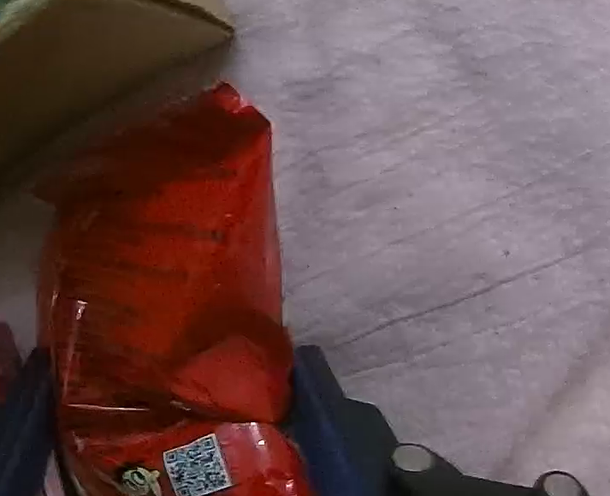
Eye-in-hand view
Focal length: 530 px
| the red snack bag at column 172, row 272 camera depth | 0.084m |
| the red snack bag at column 172, row 272 / the surface at column 170, row 56 distance | 0.067m |
| depth at the surface at column 418, row 140 | 0.122m |
| distance from camera to the surface at column 411, row 468 | 0.075m |
| the surface at column 36, row 93 distance to camera | 0.090m |
| Distance (the surface at column 36, row 93, the surface at column 236, row 253) | 0.052m |
| closest to lens, the surface at column 318, row 423 or the surface at column 170, row 56 | the surface at column 318, row 423 |
